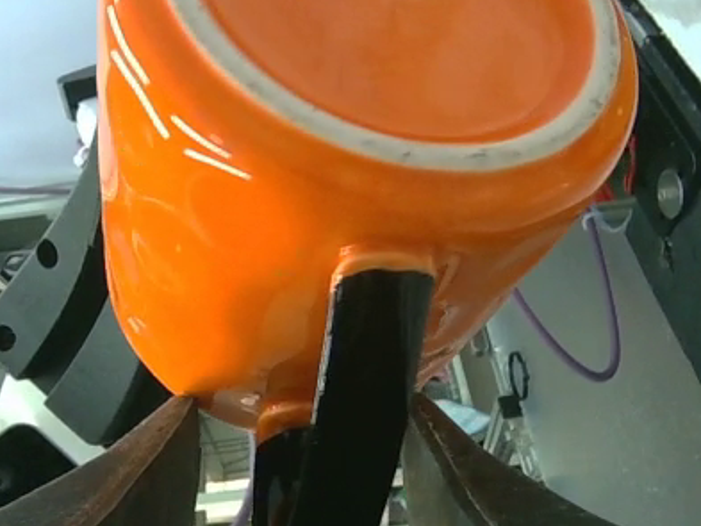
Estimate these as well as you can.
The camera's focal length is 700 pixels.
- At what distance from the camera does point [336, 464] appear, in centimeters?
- Point [336, 464] sits about 9.8 cm away.
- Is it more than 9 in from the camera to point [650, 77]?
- yes
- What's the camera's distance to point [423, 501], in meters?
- Looks like 0.097 m.
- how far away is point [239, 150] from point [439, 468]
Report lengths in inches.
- About 2.0 in apart.
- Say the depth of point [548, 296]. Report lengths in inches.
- The depth is 28.2 in.
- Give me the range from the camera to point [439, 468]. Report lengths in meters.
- Close to 0.095 m.
